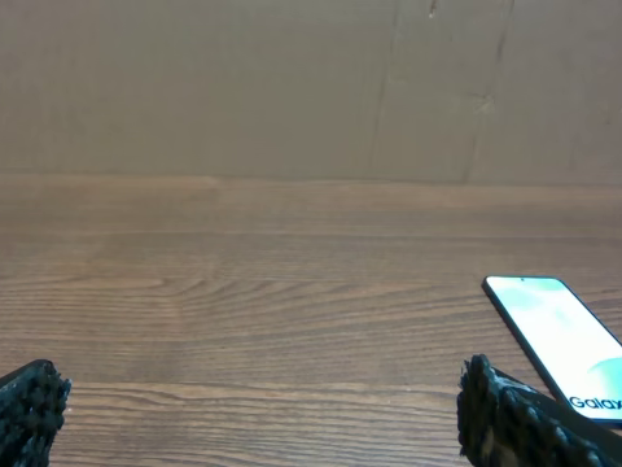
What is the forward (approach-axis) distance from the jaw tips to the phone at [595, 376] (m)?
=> Still 0.157 m.
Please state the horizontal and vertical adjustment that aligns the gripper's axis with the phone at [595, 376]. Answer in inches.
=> Shift 9.4 in to the right and 6.1 in down.
